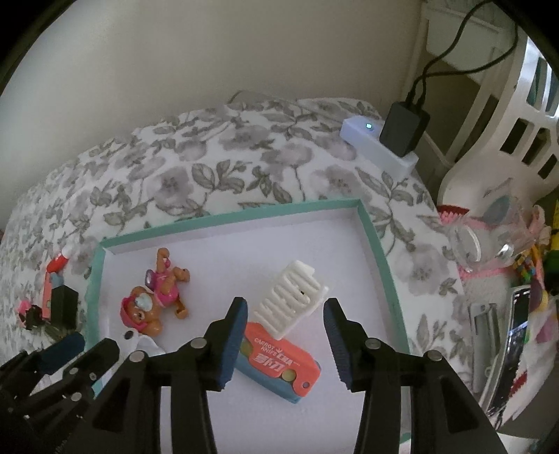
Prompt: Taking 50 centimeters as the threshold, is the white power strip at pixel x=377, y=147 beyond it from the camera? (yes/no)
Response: no

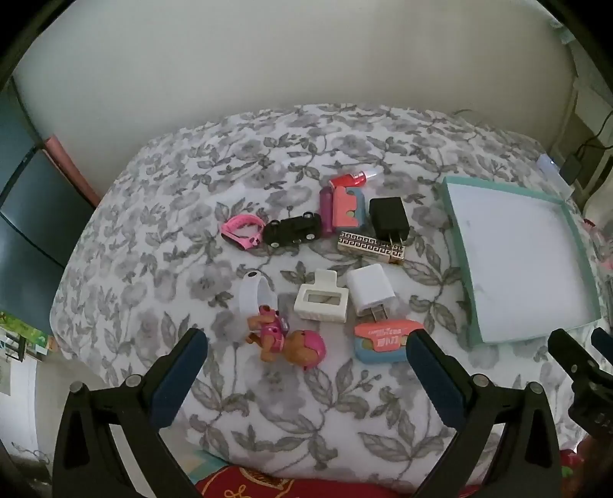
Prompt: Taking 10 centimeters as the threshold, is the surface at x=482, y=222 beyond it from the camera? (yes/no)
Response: yes

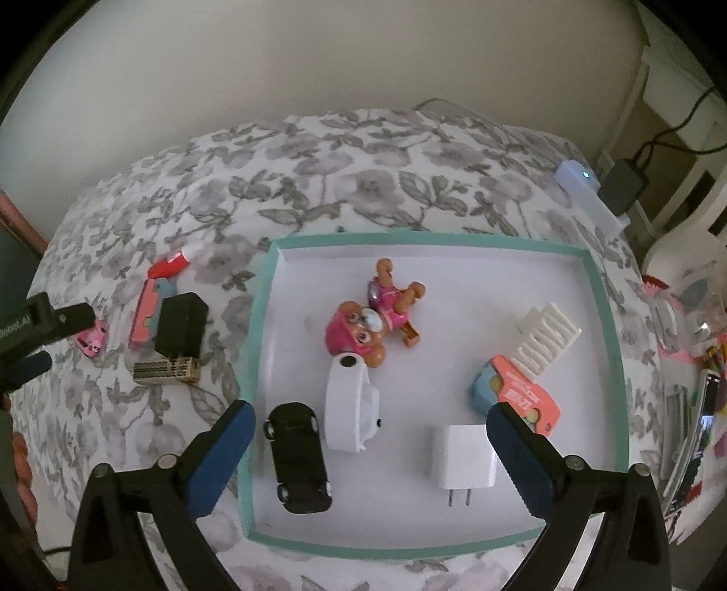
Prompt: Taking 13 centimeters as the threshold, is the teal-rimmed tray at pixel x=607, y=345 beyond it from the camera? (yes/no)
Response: yes

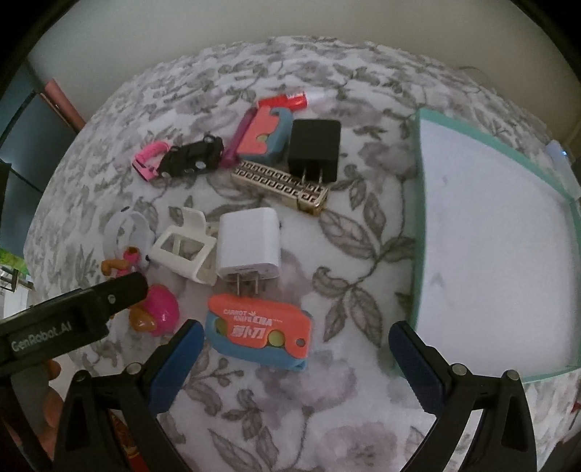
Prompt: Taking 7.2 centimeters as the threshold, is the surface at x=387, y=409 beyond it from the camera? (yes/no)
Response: yes

